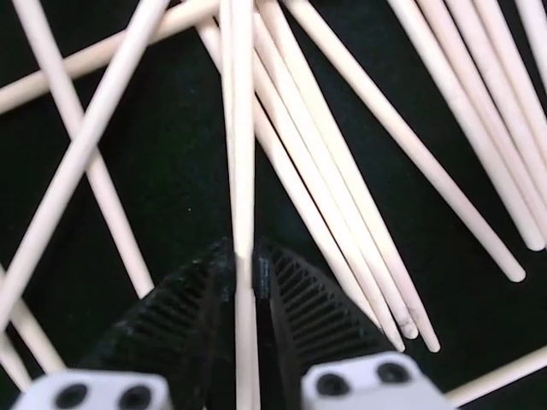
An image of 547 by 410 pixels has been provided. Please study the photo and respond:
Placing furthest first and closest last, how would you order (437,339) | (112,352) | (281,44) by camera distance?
(437,339) → (281,44) → (112,352)

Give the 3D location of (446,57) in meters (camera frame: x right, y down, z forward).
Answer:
(0.054, -0.044, 0.119)

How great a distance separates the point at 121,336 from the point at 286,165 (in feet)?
0.22

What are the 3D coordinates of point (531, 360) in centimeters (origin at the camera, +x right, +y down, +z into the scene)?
(10.0, 6.1, 14.7)

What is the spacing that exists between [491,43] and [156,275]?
0.423 ft

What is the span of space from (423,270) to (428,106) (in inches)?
2.21

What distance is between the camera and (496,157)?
125 mm

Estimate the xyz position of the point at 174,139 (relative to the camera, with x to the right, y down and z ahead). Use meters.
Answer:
(-0.029, -0.019, 0.120)

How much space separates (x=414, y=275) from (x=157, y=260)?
0.291ft

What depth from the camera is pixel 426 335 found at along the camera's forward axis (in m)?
0.14

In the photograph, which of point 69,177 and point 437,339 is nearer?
point 69,177

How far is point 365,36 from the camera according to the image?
0.12 metres

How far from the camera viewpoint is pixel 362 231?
0.13m

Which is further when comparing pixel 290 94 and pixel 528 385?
pixel 528 385

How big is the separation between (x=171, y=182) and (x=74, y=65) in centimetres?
4.3

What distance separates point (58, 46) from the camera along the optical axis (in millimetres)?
112

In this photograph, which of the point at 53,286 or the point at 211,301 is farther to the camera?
the point at 53,286

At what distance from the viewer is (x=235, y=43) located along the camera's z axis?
108mm

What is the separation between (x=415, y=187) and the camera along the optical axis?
0.13 meters

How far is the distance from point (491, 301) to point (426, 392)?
0.289 ft

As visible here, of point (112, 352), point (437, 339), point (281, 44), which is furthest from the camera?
point (437, 339)

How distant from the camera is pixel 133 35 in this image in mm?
107

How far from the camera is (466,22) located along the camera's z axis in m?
0.12
